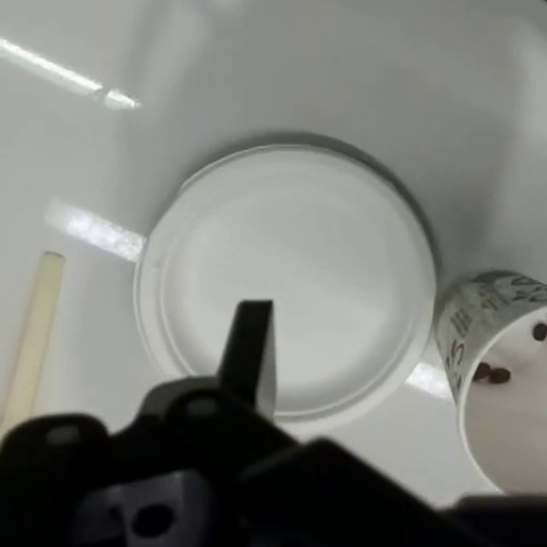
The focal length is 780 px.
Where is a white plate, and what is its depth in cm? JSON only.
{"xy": [288, 228], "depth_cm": 39.1}
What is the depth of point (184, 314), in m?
0.394
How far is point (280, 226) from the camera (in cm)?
39.1
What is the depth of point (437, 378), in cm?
41.9
